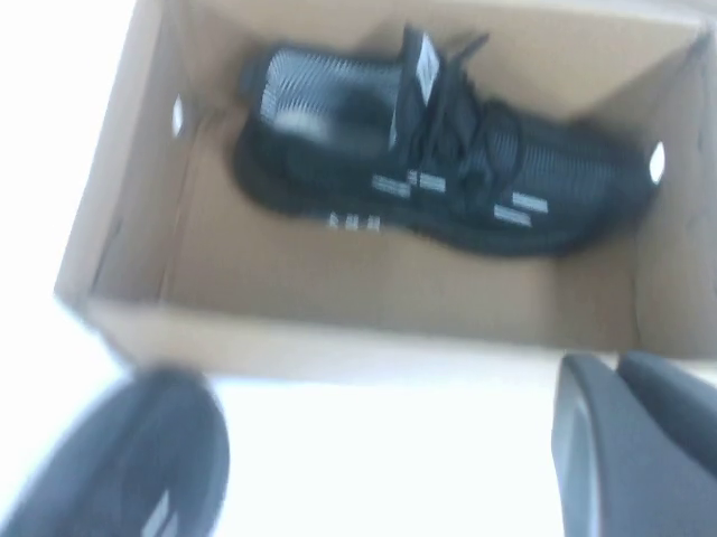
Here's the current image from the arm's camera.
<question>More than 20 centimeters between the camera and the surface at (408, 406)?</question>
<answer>Yes.</answer>
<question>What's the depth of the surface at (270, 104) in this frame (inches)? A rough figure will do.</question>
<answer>Somewhere near 16 inches.</answer>
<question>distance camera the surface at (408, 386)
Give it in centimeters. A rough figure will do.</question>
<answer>Looks like 40 centimeters.</answer>
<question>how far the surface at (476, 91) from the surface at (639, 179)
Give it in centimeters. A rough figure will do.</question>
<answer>They're about 12 centimeters apart.</answer>
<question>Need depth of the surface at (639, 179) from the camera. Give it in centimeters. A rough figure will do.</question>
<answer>It's 42 centimeters away.</answer>
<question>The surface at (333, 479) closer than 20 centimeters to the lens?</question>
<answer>No.</answer>
